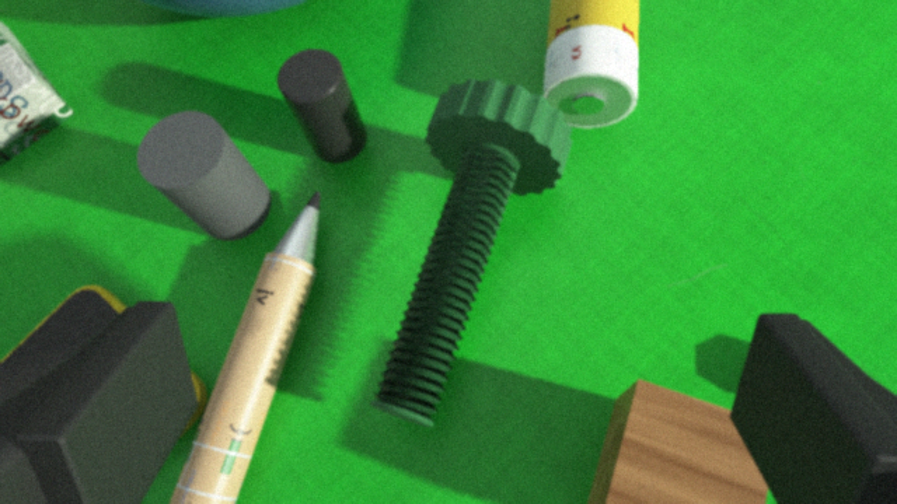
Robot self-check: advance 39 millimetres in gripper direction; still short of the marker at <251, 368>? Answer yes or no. yes
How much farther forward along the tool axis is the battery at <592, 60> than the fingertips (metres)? 0.120 metres
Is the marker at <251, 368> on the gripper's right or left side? left
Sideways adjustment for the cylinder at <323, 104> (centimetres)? 4.8 centimetres to the left
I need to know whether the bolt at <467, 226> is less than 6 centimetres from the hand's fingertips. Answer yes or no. no
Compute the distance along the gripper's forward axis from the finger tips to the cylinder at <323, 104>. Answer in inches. 4.2 inches
